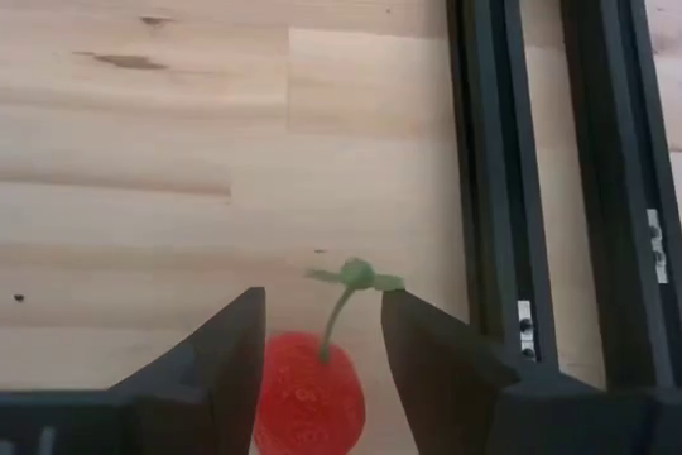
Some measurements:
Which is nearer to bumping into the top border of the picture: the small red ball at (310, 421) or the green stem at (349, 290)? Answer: the green stem
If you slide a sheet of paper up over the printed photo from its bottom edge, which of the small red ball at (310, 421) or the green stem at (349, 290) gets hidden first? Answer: the small red ball
